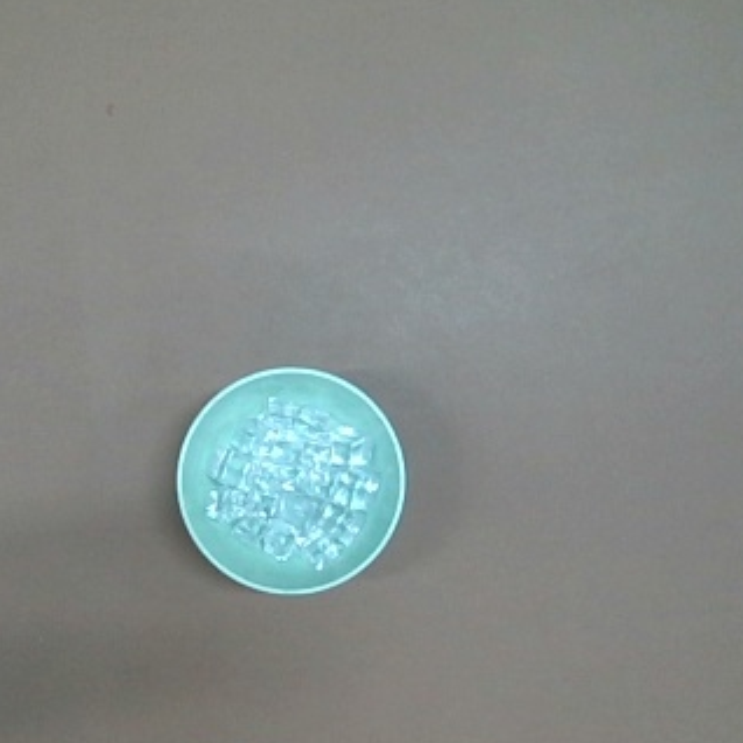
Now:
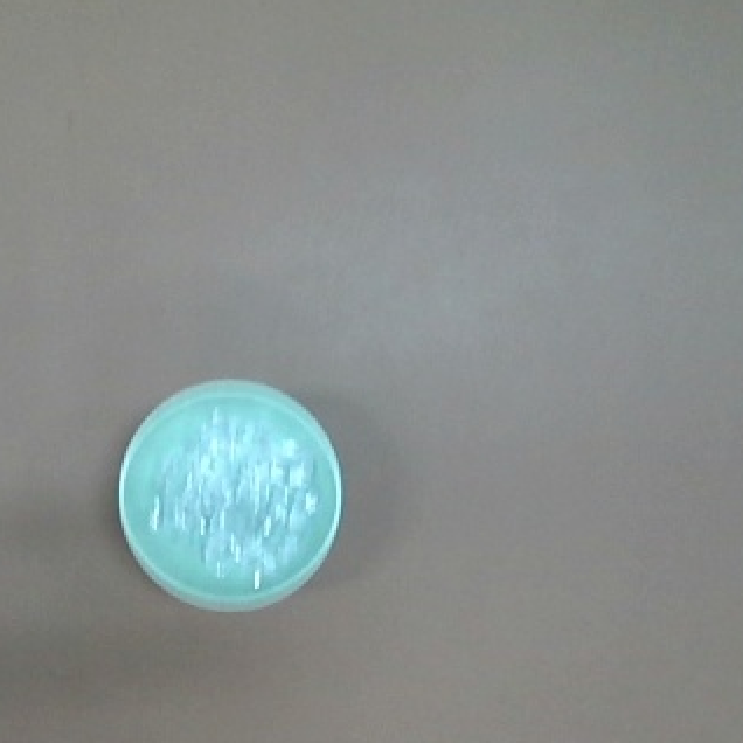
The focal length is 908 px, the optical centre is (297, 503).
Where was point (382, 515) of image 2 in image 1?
[443, 496]
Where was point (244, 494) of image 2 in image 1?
[303, 481]
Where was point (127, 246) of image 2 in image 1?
[175, 233]
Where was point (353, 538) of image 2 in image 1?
[415, 520]
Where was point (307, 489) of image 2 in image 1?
[368, 472]
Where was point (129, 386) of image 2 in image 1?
[183, 375]
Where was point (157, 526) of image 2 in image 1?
[216, 516]
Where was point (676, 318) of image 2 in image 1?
[739, 282]
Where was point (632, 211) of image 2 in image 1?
[690, 174]
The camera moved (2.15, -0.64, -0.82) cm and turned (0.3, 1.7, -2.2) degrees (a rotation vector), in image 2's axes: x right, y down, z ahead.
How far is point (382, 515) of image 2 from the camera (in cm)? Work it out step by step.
Match in image 1: (443, 496)
Lens distortion: small
Without the rotation = (443, 496) rotated by (-0.3, -1.7, 2.2) degrees = (416, 506)
Shift in x = 416 - 382 = 34 px
Pixels from centre = 416 - 297 = 119 px
Depth = (focal length * move right - pixels from centre * move ahead) / shift = (908 * 2.15 - 119 * (-0.82)) / 34 = (1952.2 - (-97.58)) / 34 = 2049.78 / 34 = 60.3 cm
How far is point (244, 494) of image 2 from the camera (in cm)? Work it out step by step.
Match in image 1: (303, 481)
Lens distortion: small
Without the rotation = (303, 481) rotated by (-0.3, -1.7, 2.2) degrees = (277, 485)
Shift in x = 277 - 244 = 33 px
Pixels from centre = 277 - 297 = -20 px
Depth = (focal length * move right - pixels from centre * move ahead) / shift = (908 * 2.15 - (-20) * (-0.82)) / 33 = (1952.2 - 16.4) / 33 = 1935.8 / 33 = 58.7 cm
